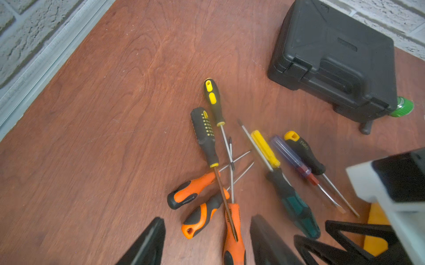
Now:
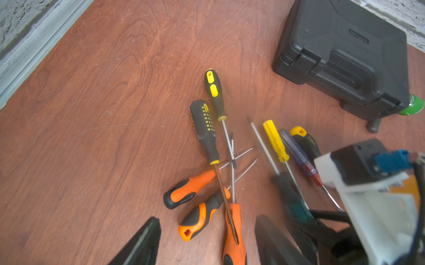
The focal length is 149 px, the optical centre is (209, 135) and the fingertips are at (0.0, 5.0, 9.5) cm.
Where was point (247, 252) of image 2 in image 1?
[245, 249]
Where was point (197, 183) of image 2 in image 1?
[198, 184]
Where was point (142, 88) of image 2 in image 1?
[146, 97]
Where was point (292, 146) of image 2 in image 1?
[285, 150]
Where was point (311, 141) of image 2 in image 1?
[303, 145]
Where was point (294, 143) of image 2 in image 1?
[288, 148]
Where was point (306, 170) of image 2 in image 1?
[300, 171]
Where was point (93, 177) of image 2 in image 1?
[102, 181]
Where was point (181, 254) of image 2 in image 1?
[184, 251]
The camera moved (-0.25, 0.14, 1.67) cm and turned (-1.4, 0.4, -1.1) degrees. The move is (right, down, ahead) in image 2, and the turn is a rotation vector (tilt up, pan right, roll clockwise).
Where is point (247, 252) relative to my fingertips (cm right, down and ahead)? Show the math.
Same point in image 1: (245, 249)
Lens distortion: small
Corrected for the turn = (245, 249) rotated by (1.4, -0.4, 1.1) degrees = (241, 244)
Disparity in y = 244 - 252 = -8 px, too small to triangulate
Depth by eye ≈ 20.8 cm
Right of the camera ≈ 5.3 cm
Down from the camera ≈ 15.3 cm
Offset = (right, down, depth) - fingertips = (5.3, 15.3, 20.8) - (0.0, 5.0, 9.5) = (5.3, 10.3, 11.3) cm
Would closing now pinch that exact spot? no
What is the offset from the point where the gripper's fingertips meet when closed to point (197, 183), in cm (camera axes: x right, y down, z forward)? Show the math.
Same point in image 1: (198, 184)
Lens distortion: small
Corrected for the turn = (198, 184) rotated by (1.4, -0.4, 1.1) degrees = (196, 180)
Disparity in y = 180 - 183 = -3 px, too small to triangulate
Depth by eye ≈ 19.8 cm
Right of the camera ≈ -1.6 cm
Down from the camera ≈ 5.9 cm
Offset = (right, down, depth) - fingertips = (-1.6, 5.9, 19.8) - (0.0, 5.0, 9.5) = (-1.6, 0.9, 10.3) cm
Would closing now pinch that exact spot? no
